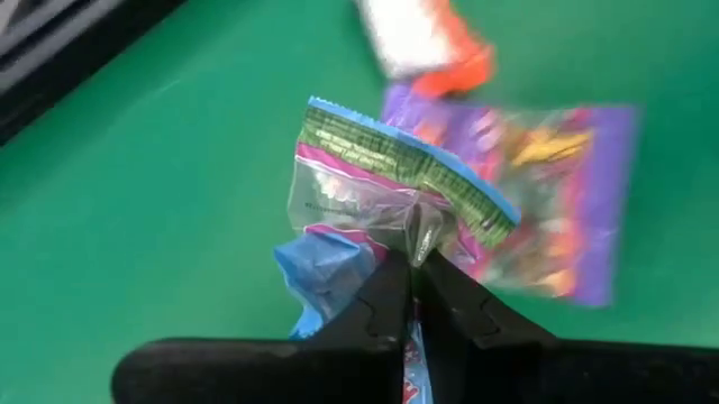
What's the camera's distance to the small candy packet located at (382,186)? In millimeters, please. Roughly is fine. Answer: 112
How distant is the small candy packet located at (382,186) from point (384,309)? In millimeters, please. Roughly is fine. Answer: 51
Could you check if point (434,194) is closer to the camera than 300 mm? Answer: Yes
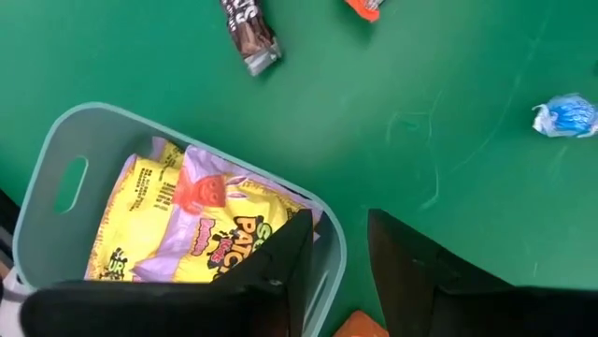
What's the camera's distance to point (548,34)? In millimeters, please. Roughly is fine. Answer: 170
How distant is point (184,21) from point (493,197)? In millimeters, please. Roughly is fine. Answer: 224
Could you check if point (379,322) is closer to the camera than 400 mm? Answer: Yes
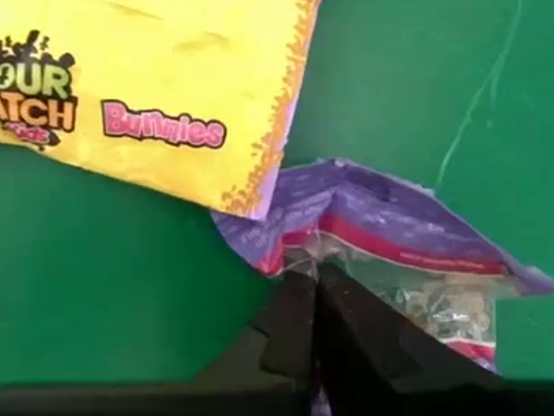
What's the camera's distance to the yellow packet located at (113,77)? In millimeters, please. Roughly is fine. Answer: 87
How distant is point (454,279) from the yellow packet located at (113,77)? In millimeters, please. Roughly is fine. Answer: 86
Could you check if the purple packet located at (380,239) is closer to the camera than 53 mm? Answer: No
